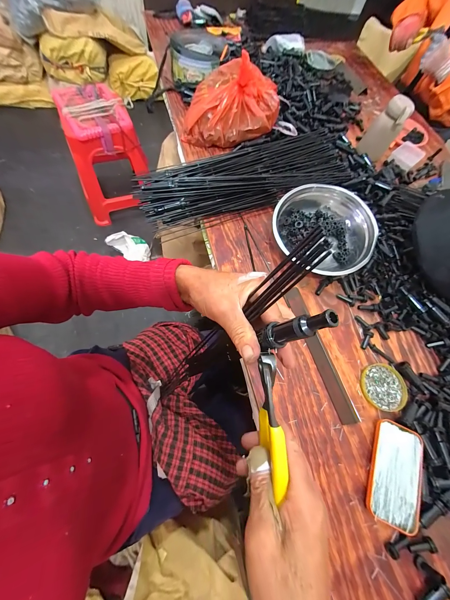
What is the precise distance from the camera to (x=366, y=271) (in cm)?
53.3

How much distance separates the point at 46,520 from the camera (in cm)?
17.2

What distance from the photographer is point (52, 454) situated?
198 mm

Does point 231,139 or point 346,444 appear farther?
point 231,139

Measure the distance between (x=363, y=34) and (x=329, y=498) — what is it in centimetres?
258.9

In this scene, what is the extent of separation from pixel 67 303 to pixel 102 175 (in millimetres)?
1683

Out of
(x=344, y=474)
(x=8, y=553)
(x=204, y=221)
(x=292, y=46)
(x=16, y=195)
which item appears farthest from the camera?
(x=16, y=195)

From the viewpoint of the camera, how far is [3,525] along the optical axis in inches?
5.80

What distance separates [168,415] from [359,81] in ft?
4.44

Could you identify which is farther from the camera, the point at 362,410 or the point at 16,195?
the point at 16,195

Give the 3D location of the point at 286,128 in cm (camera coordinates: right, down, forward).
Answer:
(17.8, -49.2, 65.8)

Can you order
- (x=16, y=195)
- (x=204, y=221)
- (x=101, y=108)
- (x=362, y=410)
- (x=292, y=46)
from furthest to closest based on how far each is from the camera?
(x=16, y=195), (x=101, y=108), (x=292, y=46), (x=204, y=221), (x=362, y=410)

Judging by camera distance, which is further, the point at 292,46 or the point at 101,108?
the point at 101,108

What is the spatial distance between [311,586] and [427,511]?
1.190 feet

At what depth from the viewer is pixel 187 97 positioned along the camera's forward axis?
70.0 cm

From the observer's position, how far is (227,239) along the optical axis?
0.54m

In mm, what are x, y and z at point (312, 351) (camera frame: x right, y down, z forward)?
(175, 102, 459)

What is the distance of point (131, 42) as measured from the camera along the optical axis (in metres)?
1.67

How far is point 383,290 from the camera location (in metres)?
0.52

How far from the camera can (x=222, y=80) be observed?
0.64m

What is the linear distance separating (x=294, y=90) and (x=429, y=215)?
60.7 centimetres

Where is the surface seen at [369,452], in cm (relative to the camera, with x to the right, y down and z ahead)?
(24.9, 26.3, 39.6)

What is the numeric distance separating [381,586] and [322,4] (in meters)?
1.92
